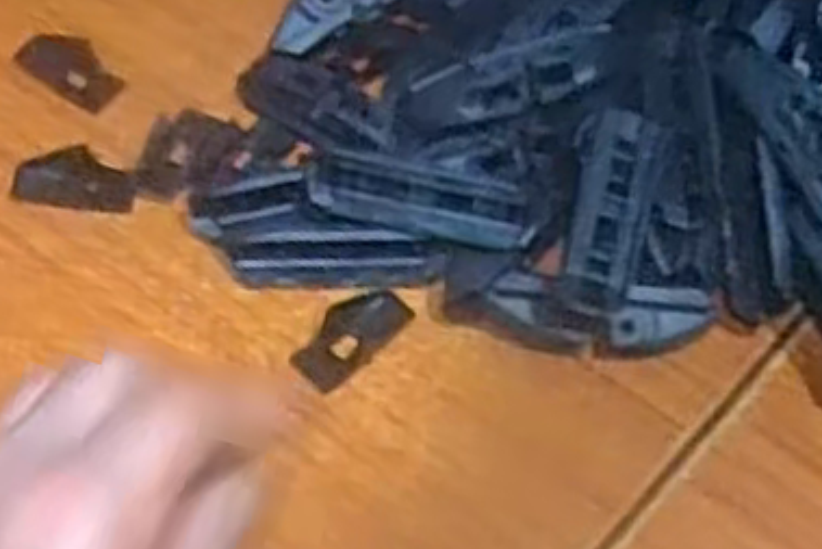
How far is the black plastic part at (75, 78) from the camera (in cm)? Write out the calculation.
Endpoints: (28, 39), (115, 97)
True size ≈ 3.9 cm
Apparent size = √((115 − 28)² + (97 − 39)²) = 105 px
Focal length ≈ 1440 px
Distance = focal length × true size / apparent size = 1440 × 3.9 / 105 = 53.5 cm
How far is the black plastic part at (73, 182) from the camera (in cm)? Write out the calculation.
Endpoints: (14, 170), (135, 186)
True size ≈ 4.2 cm
Apparent size = √((135 − 14)² + (186 − 170)²) = 122 px
Distance = focal length × true size / apparent size = 1440 × 4.2 / 122 = 49.6 cm
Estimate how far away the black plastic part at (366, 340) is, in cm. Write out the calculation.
Endpoints: (305, 380), (394, 292)
True size ≈ 4.0 cm
Apparent size = √((394 − 305)² + (380 − 292)²) = 125 px
Distance = focal length × true size / apparent size = 1440 × 4.0 / 125 = 46.1 cm
